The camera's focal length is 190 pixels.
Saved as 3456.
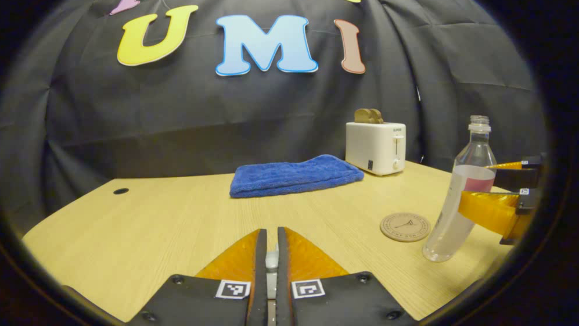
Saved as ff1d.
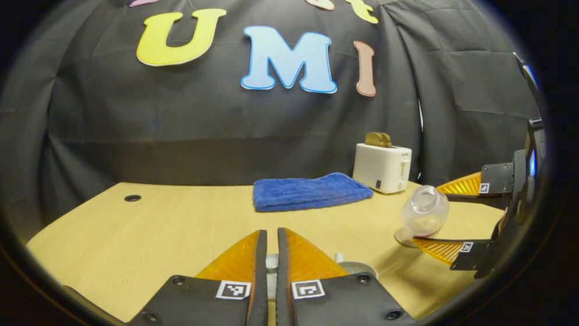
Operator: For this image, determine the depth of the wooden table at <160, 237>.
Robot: About 27.5 cm from the camera.
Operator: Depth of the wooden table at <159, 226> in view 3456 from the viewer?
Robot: 27.8 cm, roughly.
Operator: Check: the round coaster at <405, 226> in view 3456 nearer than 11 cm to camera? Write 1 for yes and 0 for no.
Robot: 0
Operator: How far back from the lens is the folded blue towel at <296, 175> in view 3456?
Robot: 51.6 cm or so.
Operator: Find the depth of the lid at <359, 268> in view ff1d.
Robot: Roughly 18.9 cm.
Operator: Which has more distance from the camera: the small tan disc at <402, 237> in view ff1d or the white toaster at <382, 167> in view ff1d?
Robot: Probably the white toaster.
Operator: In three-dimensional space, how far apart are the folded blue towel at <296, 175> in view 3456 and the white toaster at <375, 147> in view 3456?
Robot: Roughly 26.3 cm in a straight line.
